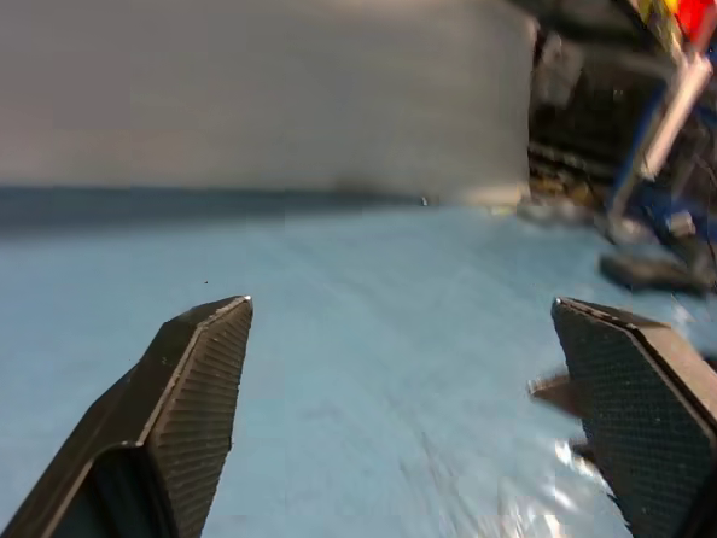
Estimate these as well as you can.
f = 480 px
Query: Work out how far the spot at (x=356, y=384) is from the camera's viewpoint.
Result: 0.359m.
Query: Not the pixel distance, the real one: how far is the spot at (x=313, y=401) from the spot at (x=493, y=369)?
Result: 0.187m.
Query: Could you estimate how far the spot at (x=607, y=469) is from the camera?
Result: 0.084m.
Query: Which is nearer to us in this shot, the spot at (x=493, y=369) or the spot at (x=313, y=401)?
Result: The spot at (x=313, y=401).
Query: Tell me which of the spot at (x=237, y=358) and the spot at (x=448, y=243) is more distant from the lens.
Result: The spot at (x=448, y=243).
